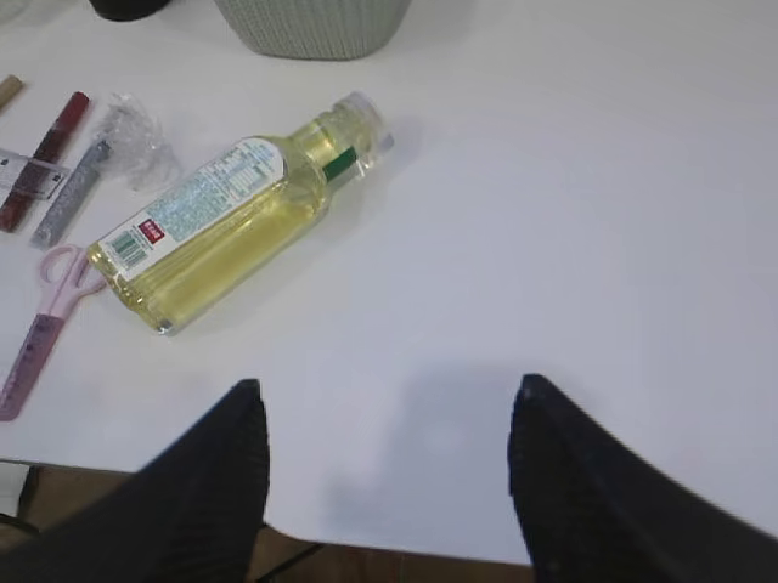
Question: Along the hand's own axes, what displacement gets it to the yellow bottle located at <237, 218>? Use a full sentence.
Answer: Using the gripper's own axes, the move from the fingertips to the yellow bottle located at <237, 218> is 8 cm left, 5 cm down and 24 cm forward.

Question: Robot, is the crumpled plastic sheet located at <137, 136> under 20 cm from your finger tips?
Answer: No.

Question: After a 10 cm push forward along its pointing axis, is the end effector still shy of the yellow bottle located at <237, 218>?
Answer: Yes.

